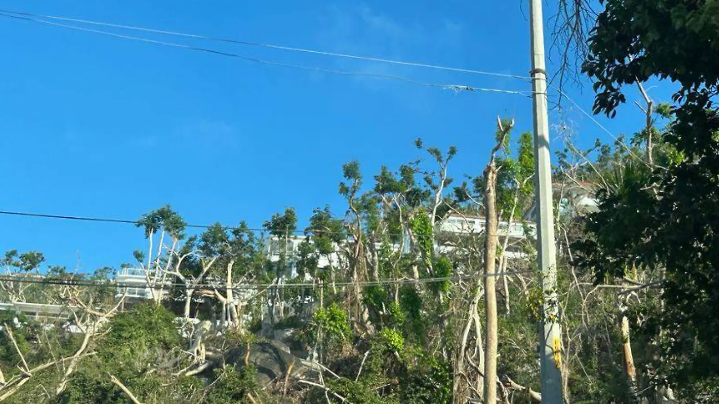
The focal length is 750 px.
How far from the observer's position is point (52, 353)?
92.5 feet

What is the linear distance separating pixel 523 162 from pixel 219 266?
81.3 ft

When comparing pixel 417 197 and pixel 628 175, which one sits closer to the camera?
pixel 628 175

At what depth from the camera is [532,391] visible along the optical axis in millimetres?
20670

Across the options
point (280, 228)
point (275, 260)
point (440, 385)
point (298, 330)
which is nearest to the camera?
point (440, 385)

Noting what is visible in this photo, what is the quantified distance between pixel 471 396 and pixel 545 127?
12775 mm

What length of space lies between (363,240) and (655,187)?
2315 cm

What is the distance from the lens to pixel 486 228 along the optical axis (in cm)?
1696

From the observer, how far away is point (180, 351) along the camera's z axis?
26.9 metres

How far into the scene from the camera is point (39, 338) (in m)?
33.2

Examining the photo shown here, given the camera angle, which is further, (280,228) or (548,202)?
(280,228)

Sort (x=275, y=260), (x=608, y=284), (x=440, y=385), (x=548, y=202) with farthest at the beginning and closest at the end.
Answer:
(x=275, y=260), (x=440, y=385), (x=608, y=284), (x=548, y=202)

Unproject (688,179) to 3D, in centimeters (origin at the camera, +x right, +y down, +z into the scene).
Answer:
(329, -23, 759)

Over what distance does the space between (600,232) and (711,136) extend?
1.49 m

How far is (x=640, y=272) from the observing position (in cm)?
1898

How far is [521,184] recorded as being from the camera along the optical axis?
21874 mm

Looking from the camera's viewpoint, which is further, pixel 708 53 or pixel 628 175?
pixel 628 175

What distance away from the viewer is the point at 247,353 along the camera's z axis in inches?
1102

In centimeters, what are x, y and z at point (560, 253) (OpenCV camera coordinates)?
(683, 177, 2568)

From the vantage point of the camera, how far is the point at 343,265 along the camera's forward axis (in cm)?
3476

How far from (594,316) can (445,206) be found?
14.4 meters

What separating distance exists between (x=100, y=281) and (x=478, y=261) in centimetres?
2218

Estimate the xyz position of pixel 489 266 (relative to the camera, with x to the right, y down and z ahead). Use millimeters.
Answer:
(2853, 1412, 16570)
